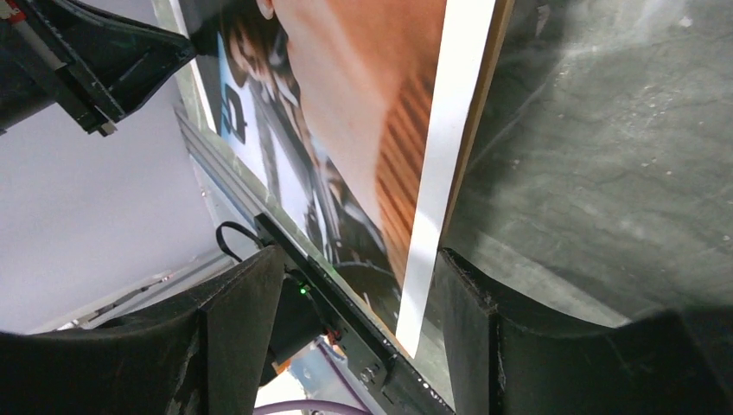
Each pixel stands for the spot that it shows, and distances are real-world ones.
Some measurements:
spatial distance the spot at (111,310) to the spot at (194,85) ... 435 millimeters
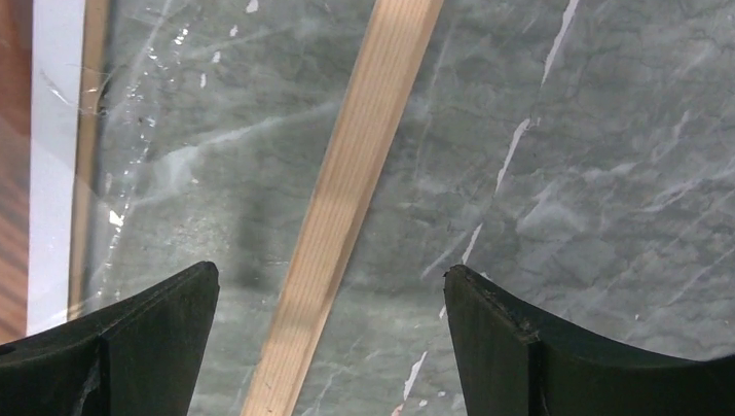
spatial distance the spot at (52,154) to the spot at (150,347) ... 98 millimeters
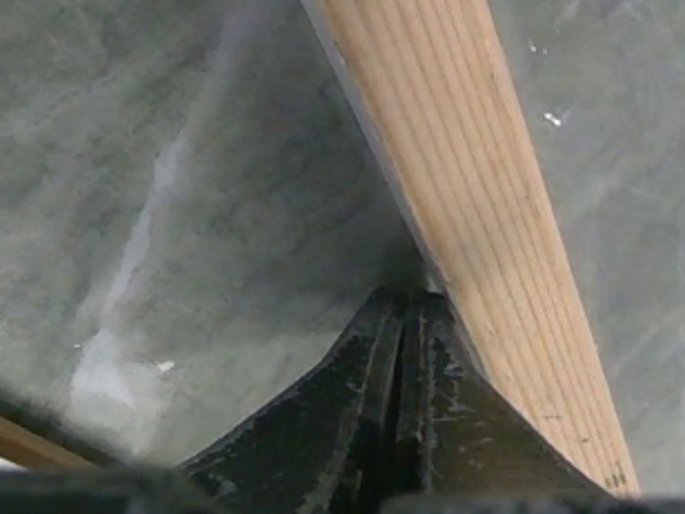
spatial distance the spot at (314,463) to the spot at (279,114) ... 54 millimeters
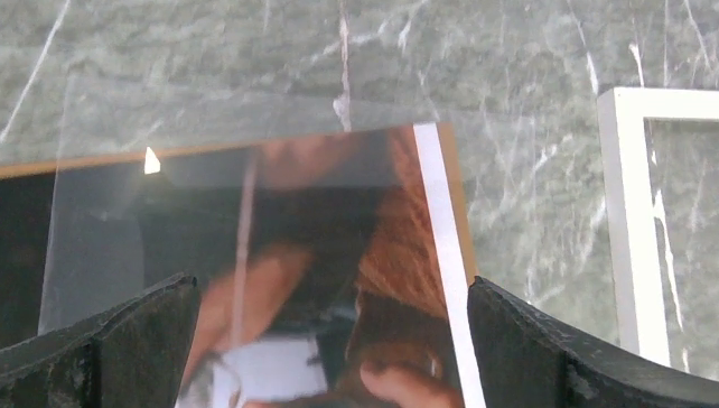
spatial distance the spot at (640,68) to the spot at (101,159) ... 385 millimeters
